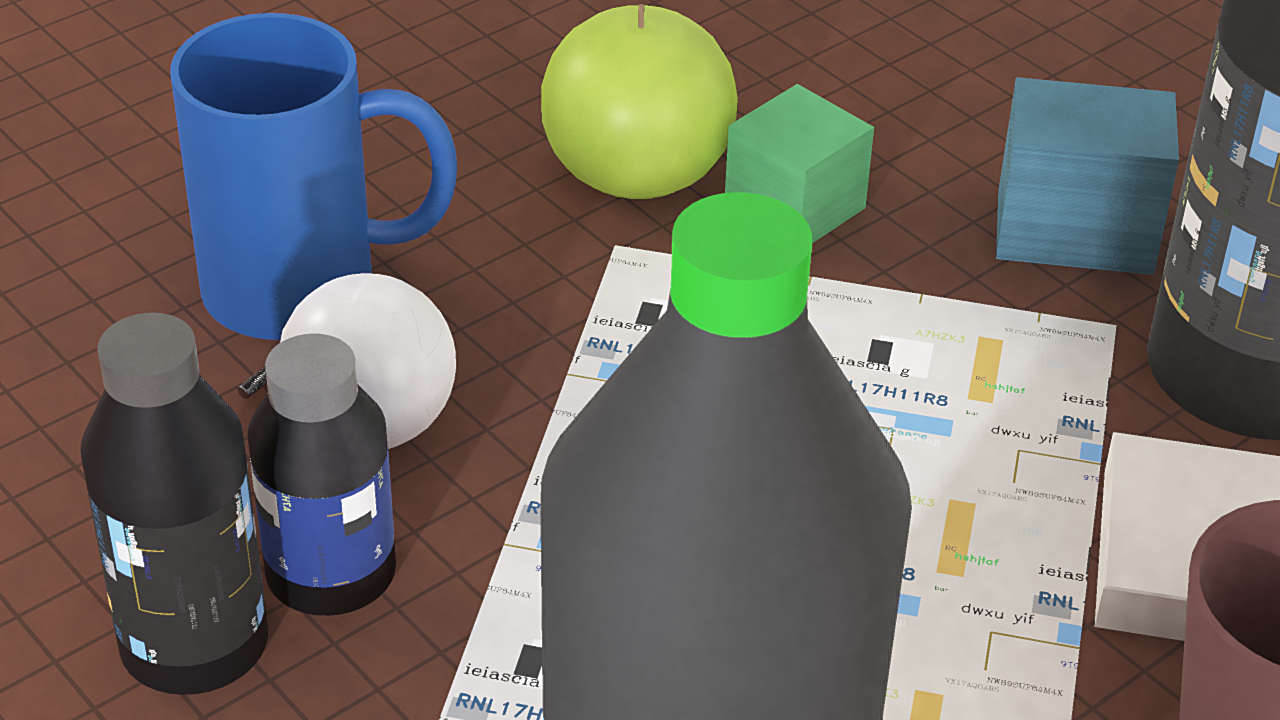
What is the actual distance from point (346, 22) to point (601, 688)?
61.8 centimetres

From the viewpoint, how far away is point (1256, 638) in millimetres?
790

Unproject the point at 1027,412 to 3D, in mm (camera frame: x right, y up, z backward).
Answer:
(151, -21, -920)

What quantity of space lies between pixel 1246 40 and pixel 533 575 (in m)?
0.315

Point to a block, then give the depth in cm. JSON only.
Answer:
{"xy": [1087, 175], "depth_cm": 95.5}

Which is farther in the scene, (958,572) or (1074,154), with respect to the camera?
(1074,154)

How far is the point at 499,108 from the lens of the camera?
106.2 centimetres

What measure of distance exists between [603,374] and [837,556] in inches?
16.10

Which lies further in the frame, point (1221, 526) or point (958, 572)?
point (958, 572)

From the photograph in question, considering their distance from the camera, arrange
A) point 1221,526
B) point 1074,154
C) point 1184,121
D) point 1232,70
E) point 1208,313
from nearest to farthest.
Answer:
1. point 1221,526
2. point 1232,70
3. point 1208,313
4. point 1074,154
5. point 1184,121

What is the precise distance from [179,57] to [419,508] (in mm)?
196

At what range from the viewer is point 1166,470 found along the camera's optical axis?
86.7 centimetres

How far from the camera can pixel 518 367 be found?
36.76 inches

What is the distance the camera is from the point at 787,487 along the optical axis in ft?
1.703

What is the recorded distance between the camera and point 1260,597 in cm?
78.0

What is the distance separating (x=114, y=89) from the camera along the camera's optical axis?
1067 millimetres

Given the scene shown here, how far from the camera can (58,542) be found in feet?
2.817

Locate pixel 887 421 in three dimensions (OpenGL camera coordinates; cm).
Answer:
(9.6, -2.4, -91.5)
